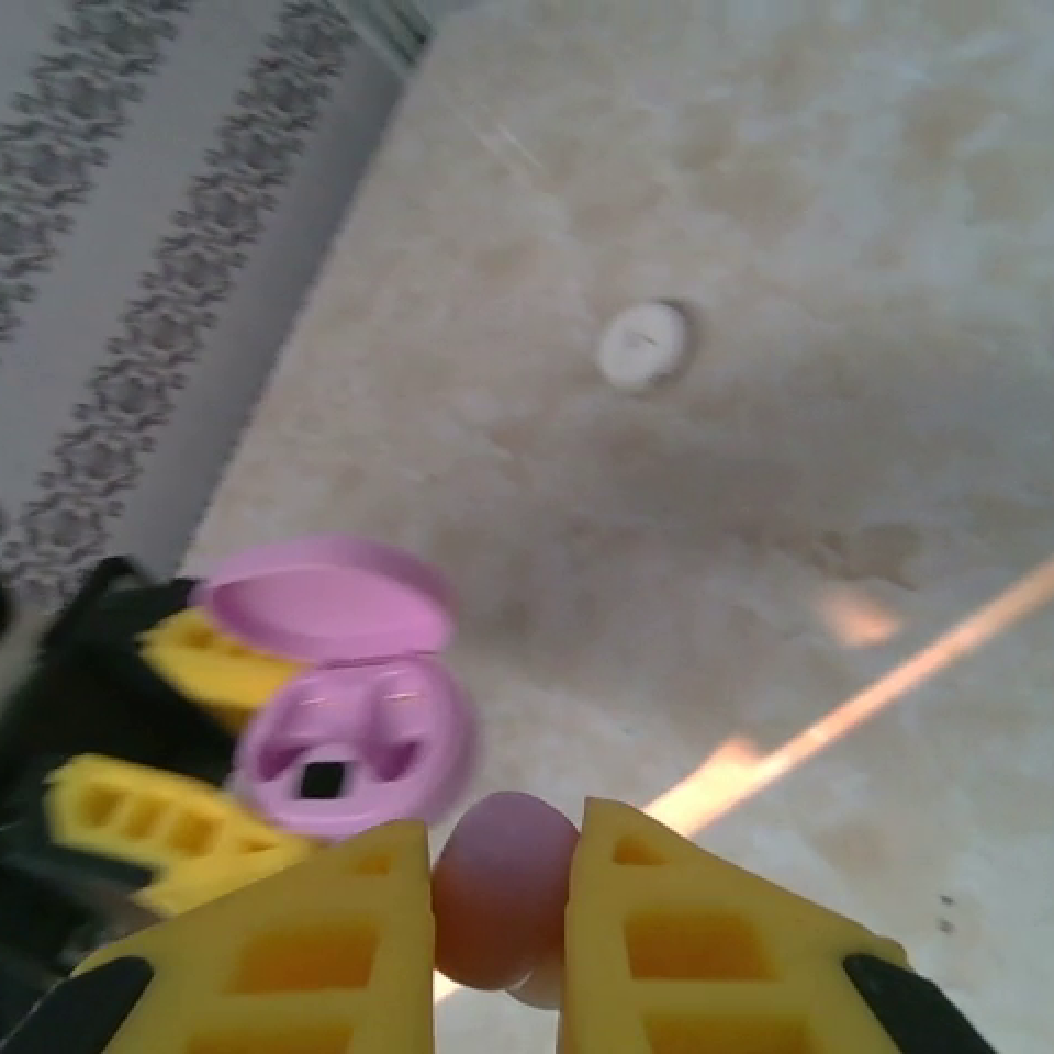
(1) If the photo is rotated 90 degrees clockwise, which ends up farther right: the purple earbud located at (499, 879) or the white disc?
1) the white disc
2) the purple earbud
Solution: 1
(2) Suppose the white disc and the purple earbud located at (499, 879) were shifted, keeping their distances from the camera, so it looked straight through both. Which would be at the back, the purple earbud located at (499, 879) or the white disc?
1) the purple earbud
2) the white disc
Solution: 2
